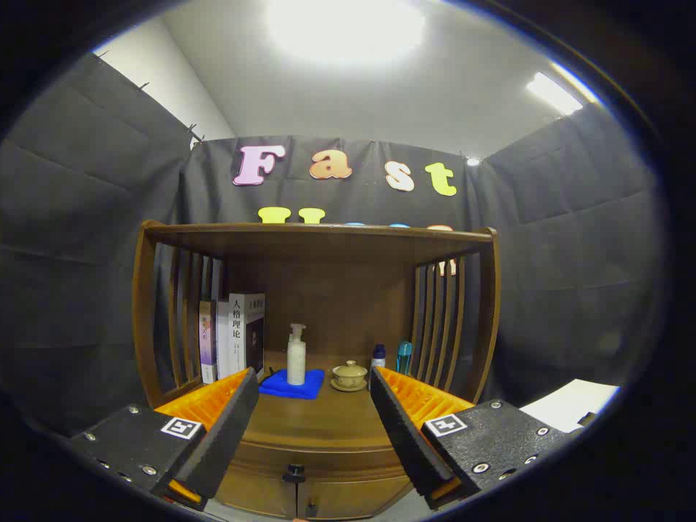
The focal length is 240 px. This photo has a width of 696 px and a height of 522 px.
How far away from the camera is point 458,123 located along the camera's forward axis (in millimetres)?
1834

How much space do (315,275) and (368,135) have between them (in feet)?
7.46

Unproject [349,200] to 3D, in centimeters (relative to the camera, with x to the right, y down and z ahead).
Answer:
(1.2, -33.3, 111.2)

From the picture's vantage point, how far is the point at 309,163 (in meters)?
1.14

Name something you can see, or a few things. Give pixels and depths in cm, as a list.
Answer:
- brown wooden cabinet (315, 341): 59.4 cm

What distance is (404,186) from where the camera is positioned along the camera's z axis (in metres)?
1.18

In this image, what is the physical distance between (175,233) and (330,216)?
0.84 metres

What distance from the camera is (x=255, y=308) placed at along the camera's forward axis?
49.7cm

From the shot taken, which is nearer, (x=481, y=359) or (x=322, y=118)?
(x=481, y=359)

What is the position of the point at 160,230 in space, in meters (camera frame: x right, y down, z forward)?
(-0.277, -0.057, 0.273)

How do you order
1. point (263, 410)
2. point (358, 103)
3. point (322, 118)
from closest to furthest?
point (263, 410)
point (358, 103)
point (322, 118)

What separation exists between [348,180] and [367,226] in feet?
3.10

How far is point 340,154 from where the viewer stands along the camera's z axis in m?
1.18

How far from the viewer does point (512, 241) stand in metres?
1.00

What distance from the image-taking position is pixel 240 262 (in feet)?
1.97

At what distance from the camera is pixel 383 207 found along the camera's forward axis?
3.695ft

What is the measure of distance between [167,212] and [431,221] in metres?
1.32

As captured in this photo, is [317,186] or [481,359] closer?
[481,359]
